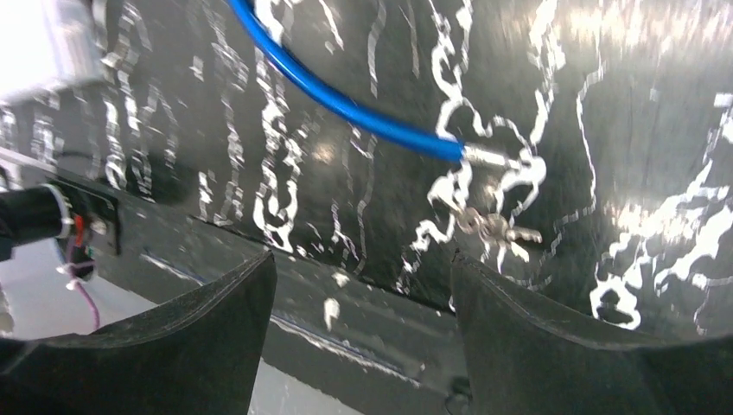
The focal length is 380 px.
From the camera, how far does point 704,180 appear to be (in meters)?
0.175

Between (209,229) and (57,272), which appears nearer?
(209,229)

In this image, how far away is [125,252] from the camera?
1.377 feet

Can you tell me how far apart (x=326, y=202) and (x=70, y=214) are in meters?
0.352

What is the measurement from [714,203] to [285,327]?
0.298 m

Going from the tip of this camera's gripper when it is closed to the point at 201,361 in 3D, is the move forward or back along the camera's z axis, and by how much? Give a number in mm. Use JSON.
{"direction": "back", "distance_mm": 68}

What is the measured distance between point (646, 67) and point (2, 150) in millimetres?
701

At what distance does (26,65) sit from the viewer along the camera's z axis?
35.0 centimetres

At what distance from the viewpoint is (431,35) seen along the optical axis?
8.42 inches

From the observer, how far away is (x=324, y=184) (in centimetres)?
27.4

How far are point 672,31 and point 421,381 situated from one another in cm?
25.5

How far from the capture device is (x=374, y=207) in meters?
0.259

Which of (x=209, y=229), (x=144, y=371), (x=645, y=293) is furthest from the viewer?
(x=209, y=229)

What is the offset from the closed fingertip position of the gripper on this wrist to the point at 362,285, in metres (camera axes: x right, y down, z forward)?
(0.004, 0.039, 0.134)

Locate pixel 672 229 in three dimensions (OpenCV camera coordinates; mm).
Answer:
(152, 9, 185)

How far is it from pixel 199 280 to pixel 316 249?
0.152 meters

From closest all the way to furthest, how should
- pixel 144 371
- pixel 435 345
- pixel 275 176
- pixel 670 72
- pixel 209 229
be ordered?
pixel 144 371 → pixel 670 72 → pixel 435 345 → pixel 275 176 → pixel 209 229

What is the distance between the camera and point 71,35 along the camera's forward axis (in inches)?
13.14

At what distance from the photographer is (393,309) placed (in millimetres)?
275

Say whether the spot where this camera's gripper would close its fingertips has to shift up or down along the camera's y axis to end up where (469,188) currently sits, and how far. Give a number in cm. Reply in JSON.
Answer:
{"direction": "up", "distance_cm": 3.2}

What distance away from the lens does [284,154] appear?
283mm

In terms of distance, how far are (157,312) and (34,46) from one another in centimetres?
40.1

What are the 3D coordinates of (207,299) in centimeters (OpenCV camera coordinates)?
(-4.0, 2.2, 9.4)

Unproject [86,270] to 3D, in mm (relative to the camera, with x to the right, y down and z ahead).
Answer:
(-355, 74, 468)

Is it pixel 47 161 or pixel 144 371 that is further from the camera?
pixel 47 161

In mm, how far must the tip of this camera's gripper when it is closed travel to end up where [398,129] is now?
108

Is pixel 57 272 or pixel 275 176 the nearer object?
pixel 275 176
